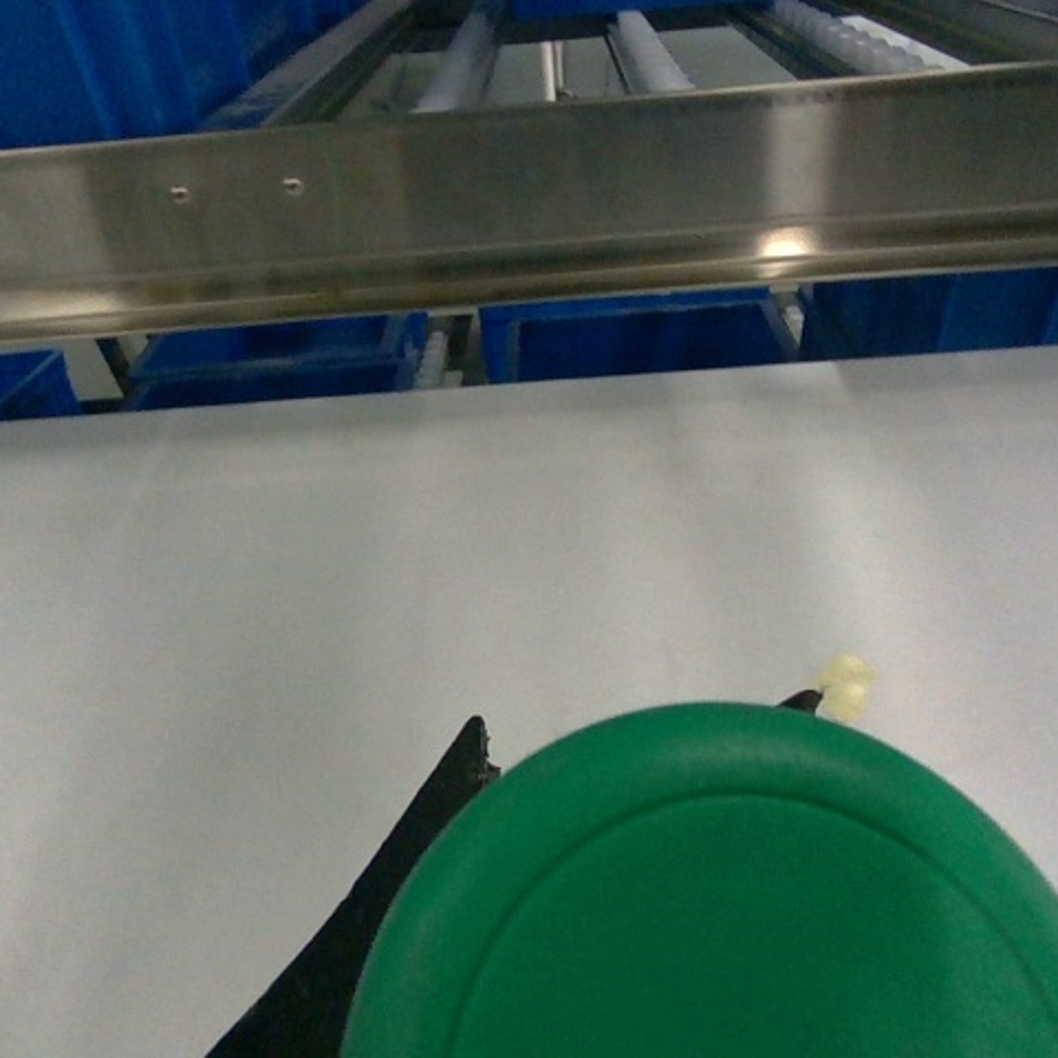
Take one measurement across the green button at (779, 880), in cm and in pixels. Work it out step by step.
True span ≈ 5.5 cm
Edge pixels: (406, 880), (1045, 880)
Span in the image = 1045 - 406 = 639 px
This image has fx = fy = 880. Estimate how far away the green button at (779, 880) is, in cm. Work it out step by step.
Distance from the camera = focal length × true span / span in the image = 880 × 5.5 / 639 = 7.6 cm
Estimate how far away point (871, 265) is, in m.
0.465
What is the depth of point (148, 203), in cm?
43.7
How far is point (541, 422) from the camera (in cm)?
53.8
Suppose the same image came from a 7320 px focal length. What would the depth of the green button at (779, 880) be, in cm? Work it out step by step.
Distance from the camera = focal length × true span / span in the image = 7320 × 5.5 / 639 = 63.0 cm
